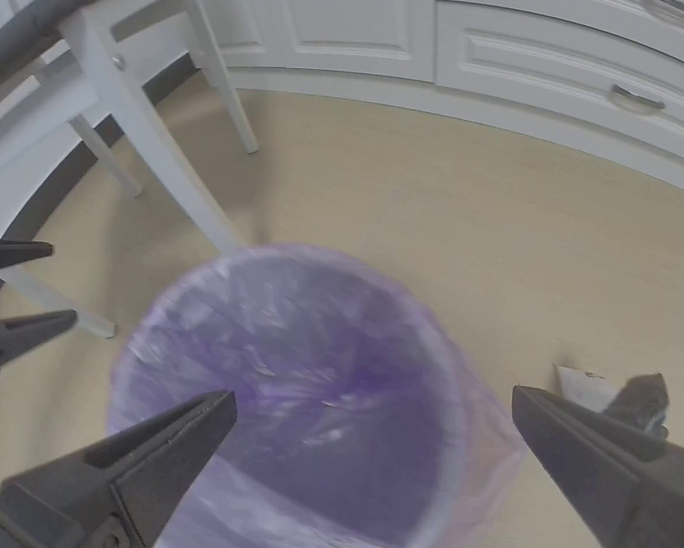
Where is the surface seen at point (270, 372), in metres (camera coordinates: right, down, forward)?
(-0.063, 0.086, 0.258)

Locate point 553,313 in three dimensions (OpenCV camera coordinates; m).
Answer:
(0.303, 0.064, 0.375)

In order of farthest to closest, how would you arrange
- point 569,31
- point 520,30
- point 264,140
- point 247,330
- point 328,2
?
1. point 264,140
2. point 328,2
3. point 520,30
4. point 569,31
5. point 247,330

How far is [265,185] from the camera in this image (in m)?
0.60

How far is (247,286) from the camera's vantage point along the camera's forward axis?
21.6cm

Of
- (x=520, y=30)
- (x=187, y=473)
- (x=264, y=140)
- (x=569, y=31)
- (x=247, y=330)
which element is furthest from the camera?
(x=264, y=140)

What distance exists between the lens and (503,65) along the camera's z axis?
0.44 meters

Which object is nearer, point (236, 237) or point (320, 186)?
point (236, 237)

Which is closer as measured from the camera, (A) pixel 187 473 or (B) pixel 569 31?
(A) pixel 187 473

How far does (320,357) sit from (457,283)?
27.9 centimetres

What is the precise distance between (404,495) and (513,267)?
379mm

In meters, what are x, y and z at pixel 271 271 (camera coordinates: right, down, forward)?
(-0.049, -0.001, 0.208)

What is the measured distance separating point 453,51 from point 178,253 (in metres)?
0.67

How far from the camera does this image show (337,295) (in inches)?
7.57

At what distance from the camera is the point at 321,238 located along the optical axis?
513 millimetres

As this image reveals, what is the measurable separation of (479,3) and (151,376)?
26.25 inches

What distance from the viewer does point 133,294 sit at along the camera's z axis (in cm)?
52.9

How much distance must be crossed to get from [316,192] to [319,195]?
0.01 meters

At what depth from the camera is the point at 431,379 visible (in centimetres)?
15.6

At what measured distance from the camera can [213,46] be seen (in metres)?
0.44

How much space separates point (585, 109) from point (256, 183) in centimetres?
68.4

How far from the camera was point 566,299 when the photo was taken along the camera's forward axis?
1.243ft

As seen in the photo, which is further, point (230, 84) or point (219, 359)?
point (230, 84)
